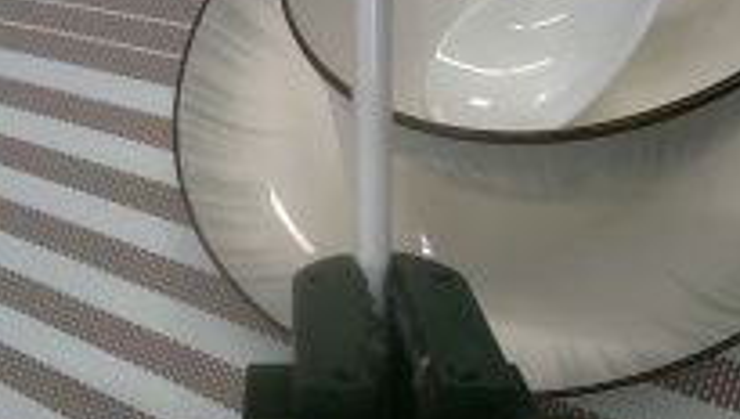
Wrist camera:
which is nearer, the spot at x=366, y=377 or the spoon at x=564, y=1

The spot at x=366, y=377.

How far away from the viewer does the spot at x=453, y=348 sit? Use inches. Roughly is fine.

3 inches.

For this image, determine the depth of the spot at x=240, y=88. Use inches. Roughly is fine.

9 inches.

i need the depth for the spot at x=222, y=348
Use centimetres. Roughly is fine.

22 centimetres.

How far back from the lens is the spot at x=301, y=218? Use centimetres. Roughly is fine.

22 centimetres.

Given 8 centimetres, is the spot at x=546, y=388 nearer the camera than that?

No.

